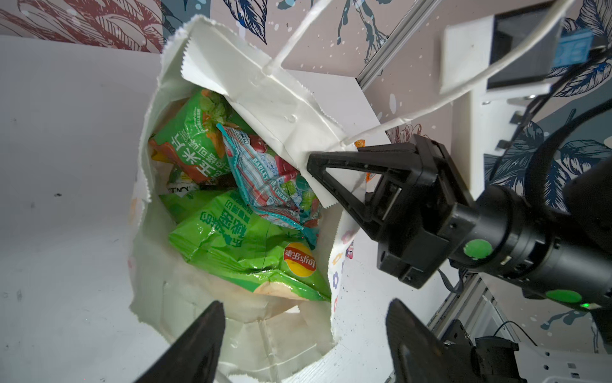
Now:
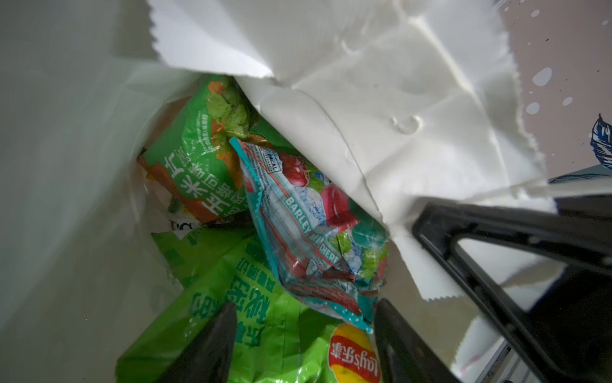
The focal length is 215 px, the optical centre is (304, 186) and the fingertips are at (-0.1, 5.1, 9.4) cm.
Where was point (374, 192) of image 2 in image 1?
[289, 152]
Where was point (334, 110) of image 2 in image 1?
[258, 114]
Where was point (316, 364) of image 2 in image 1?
[276, 258]
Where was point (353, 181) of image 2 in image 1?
[279, 147]
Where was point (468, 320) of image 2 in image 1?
[341, 213]
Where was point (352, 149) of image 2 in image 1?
[272, 132]
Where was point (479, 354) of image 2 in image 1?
[349, 230]
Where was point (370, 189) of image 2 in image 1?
[287, 151]
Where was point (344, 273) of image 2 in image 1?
[291, 207]
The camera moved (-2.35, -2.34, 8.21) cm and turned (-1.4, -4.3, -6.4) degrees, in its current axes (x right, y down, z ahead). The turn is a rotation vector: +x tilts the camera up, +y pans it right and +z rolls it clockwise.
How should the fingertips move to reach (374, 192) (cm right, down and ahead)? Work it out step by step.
Same point in image 1: (289, 152)
Lens distortion: small
Corrected for the turn = (289, 152) rotated by (1.4, 4.3, 6.4) degrees = (309, 146)
Disparity in x = 309 − 374 = -65 px
Pixels from centre = 309 − 304 = 5 px
Depth = (focal length × move right − pixels from centre × move ahead) / disparity = (215 × (-2.35) − 5 × 8.21) / (-65) = (-505.25 − 41.05) / (-65) = -546.3 / (-65) = 8.4 cm
Right of the camera = (x − centre x) × depth / focal length = (374 − 304) × 8.4 / 215 = 2.7 cm
Down from the camera = (y − centre y) × depth / focal length = (192 − 186) × 8.4 / 215 = 0.2 cm
From the fingertips = (right, down, depth) − fingertips = (2.7, 0.2, 8.4) − (-0.1, 5.1, 9.4) = (2.8, -4.9, -1.0) cm
Between the fingers? no
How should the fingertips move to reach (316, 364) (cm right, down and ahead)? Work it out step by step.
Same point in image 1: (276, 258)
Lens distortion: small
Corrected for the turn = (276, 258) rotated by (1.4, 4.3, 6.4) degrees = (285, 249)
Disparity in y = 249 − 364 = -115 px
Pixels from centre = 249 − 186 = 63 px
Depth = (focal length × move down − pixels from centre × move ahead) / disparity = (215 × (-2.34) − 63 × 8.21) / (-115) = (-503.1 − 517.23) / (-115) = -1020.33 / (-115) = 8.9 cm
Right of the camera ≈ 0.5 cm
Down from the camera ≈ 6.8 cm
From the fingertips = (right, down, depth) − fingertips = (0.5, 6.8, 8.9) − (-0.1, 5.1, 9.4) = (0.6, 1.7, -0.5) cm
Between the fingers? maybe
